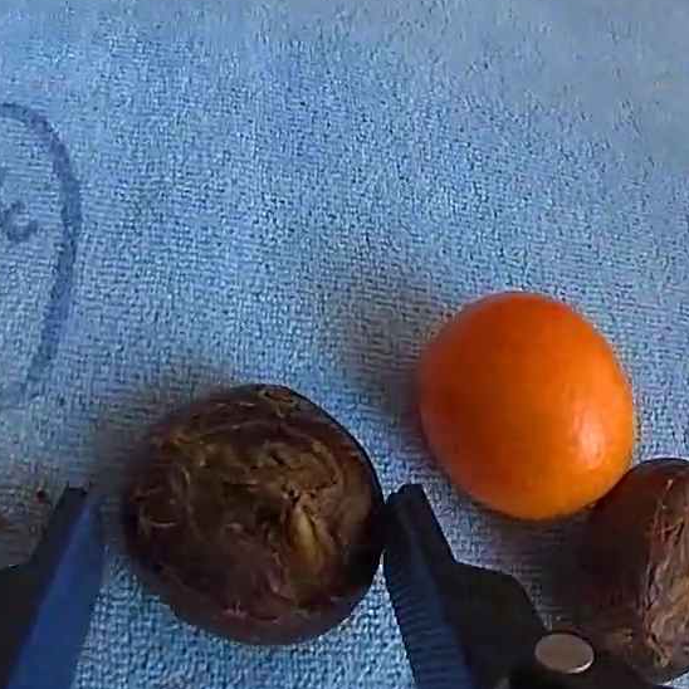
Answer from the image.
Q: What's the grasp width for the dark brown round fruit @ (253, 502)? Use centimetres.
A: Approx. 3.8 cm.
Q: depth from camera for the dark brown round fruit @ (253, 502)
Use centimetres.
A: Approx. 10.7 cm.
